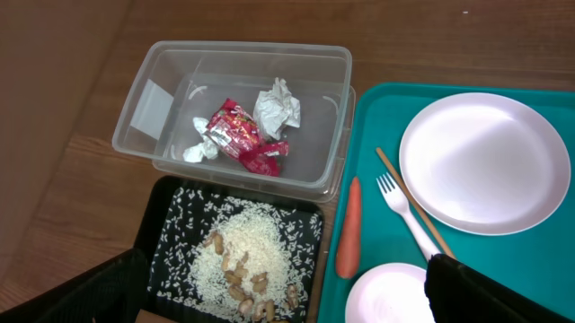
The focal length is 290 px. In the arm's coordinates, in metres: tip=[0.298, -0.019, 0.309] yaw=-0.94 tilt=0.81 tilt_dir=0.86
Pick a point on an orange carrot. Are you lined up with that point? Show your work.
Orange carrot: pixel (350, 239)
Going straight down, the gripper lands at: (339, 263)
Offset right in the image ~ 0.015 m
Offset up in the image ~ 0.030 m
Image right, in the arm's axes = (cos(yaw), sin(yaw)) = (cos(-0.94), sin(-0.94)) = (0.590, -0.808)
Image up, in the arm's axes = (-sin(yaw), cos(yaw)) = (0.808, 0.590)
Move = offset right * image right + offset up * image up = 0.015 * (0.590, -0.808) + 0.030 * (0.808, 0.590) = (0.033, 0.006) m
New position = tip + move = (0.298, -0.019) + (0.033, 0.006) = (0.331, -0.013) m
Length of the move = sqrt(0.033**2 + 0.006**2) = 0.034 m
Lined up (within 0.02 m)? 0.034 >= 0.02, so no
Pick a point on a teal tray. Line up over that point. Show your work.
Teal tray: pixel (526, 259)
Going straight down, the gripper lands at: (339, 263)
Offset right in the image ~ 0.212 m
Offset up in the image ~ 0.006 m
Image right, in the arm's axes = (cos(yaw), sin(yaw)) = (cos(-0.94), sin(-0.94)) = (0.590, -0.808)
Image up, in the arm's axes = (-sin(yaw), cos(yaw)) = (0.808, 0.590)
Move = offset right * image right + offset up * image up = 0.212 * (0.590, -0.808) + 0.006 * (0.808, 0.590) = (0.130, -0.168) m
New position = tip + move = (0.298, -0.019) + (0.130, -0.168) = (0.428, -0.187) m
Length of the move = sqrt(0.130**2 + (-0.168)**2) = 0.212 m
Already lined up (within 0.02 m)? 0.212 >= 0.02, so no
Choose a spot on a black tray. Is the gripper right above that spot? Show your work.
Black tray: pixel (163, 306)
Going straight down, the gripper lands at: (339, 263)
Offset right in the image ~ -0.259 m
Offset up in the image ~ -0.063 m
Image right, in the arm's axes = (cos(yaw), sin(yaw)) = (cos(-0.94), sin(-0.94)) = (0.590, -0.808)
Image up, in the arm's axes = (-sin(yaw), cos(yaw)) = (0.808, 0.590)
Move = offset right * image right + offset up * image up = -0.259 * (0.590, -0.808) + (-0.063) * (0.808, 0.590) = (-0.204, 0.172) m
New position = tip + move = (0.298, -0.019) + (-0.204, 0.172) = (0.094, 0.153) m
Length of the move = sqrt((-0.204)**2 + 0.172**2) = 0.267 m
Lined up (within 0.02 m)? 0.267 >= 0.02, so no
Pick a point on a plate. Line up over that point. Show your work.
Plate: pixel (486, 166)
Going straight down, the gripper lands at: (339, 263)
Offset right in the image ~ 0.192 m
Offset up in the image ~ 0.120 m
Image right, in the arm's axes = (cos(yaw), sin(yaw)) = (cos(-0.94), sin(-0.94)) = (0.590, -0.808)
Image up, in the arm's axes = (-sin(yaw), cos(yaw)) = (0.808, 0.590)
Move = offset right * image right + offset up * image up = 0.192 * (0.590, -0.808) + 0.120 * (0.808, 0.590) = (0.210, -0.084) m
New position = tip + move = (0.298, -0.019) + (0.210, -0.084) = (0.508, -0.103) m
Length of the move = sqrt(0.210**2 + (-0.084)**2) = 0.226 m
Already lined up (within 0.02 m)? 0.226 >= 0.02, so no
